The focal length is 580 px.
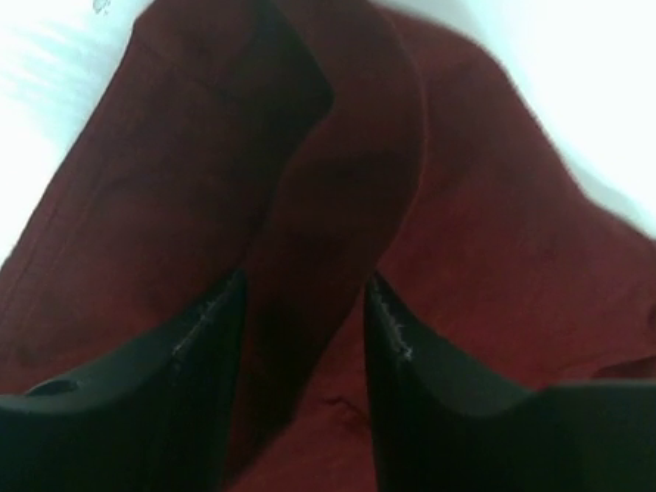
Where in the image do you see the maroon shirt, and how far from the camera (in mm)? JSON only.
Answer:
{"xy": [311, 211], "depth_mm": 154}

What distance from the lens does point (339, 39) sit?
0.448 feet

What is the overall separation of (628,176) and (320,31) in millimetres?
122

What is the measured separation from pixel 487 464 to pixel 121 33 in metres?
0.13

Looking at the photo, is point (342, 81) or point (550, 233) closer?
point (342, 81)

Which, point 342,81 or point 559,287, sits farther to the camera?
point 559,287

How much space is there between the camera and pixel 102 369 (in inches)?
3.35

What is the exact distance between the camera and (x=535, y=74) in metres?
0.17

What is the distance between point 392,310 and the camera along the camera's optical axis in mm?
114

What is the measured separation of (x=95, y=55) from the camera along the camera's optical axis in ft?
0.45

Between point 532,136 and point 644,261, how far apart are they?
0.249 ft

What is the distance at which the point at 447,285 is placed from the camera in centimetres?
19.4

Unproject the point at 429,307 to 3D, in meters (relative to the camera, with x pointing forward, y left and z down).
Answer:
(0.197, -0.034, 0.020)

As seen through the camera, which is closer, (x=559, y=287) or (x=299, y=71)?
(x=299, y=71)

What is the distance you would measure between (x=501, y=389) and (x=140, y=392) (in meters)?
0.05

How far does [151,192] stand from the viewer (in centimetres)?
15.4

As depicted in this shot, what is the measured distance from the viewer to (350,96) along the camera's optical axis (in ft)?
0.46

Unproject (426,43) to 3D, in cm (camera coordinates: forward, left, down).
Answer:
(14.7, -2.6, -5.3)
